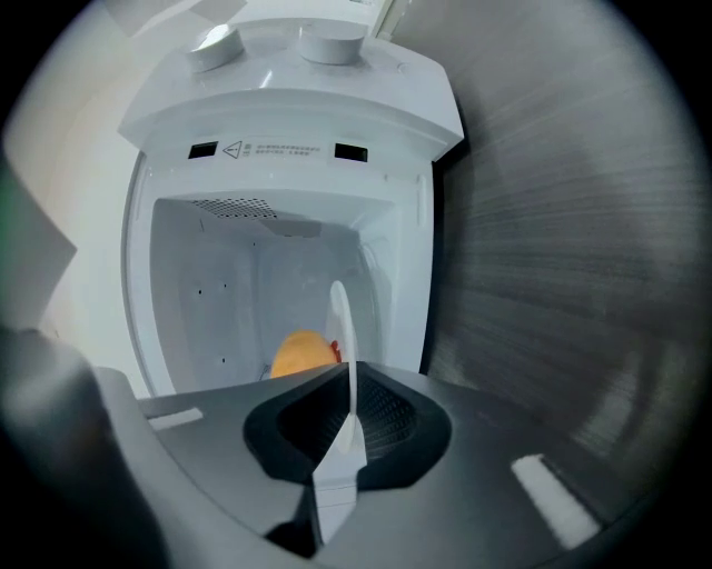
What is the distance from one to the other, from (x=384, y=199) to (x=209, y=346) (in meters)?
0.28

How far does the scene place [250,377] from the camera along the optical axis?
0.890 ft

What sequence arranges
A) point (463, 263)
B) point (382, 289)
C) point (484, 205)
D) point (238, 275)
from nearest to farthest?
point (484, 205) < point (463, 263) < point (382, 289) < point (238, 275)

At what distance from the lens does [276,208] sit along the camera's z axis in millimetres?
129

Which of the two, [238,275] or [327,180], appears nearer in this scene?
[327,180]

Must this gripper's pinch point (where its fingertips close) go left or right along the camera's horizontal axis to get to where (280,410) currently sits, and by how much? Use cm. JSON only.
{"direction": "left", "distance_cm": 2.2}

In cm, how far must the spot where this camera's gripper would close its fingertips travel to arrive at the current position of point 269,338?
29.2

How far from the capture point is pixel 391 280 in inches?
4.99

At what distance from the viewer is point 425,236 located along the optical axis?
0.381 ft

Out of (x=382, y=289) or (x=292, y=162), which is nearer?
(x=292, y=162)

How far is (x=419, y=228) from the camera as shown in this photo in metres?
0.12

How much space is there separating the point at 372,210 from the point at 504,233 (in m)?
0.10

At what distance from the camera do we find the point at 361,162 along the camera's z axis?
0.10 m

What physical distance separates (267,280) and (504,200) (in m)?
0.35

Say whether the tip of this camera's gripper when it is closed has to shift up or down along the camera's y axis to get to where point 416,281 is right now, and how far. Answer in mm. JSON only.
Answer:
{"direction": "up", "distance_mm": 53}

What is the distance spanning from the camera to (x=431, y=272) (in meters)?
0.12

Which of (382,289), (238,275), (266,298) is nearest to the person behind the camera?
(382,289)

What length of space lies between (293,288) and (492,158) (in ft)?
1.09

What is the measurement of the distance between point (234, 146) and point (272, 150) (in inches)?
1.08

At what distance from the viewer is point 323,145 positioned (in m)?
0.09

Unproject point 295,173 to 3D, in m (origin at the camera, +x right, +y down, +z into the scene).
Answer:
(-0.039, -0.069, 0.092)

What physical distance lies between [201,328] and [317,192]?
224mm

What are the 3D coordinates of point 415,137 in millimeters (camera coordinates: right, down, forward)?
(40, -98, 88)

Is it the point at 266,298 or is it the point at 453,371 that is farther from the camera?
the point at 266,298

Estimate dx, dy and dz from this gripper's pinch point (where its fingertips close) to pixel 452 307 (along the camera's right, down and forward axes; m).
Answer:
(0.083, -0.033, 0.015)

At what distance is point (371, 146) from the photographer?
98 mm

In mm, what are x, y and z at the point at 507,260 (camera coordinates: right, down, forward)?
(88, -12, 77)
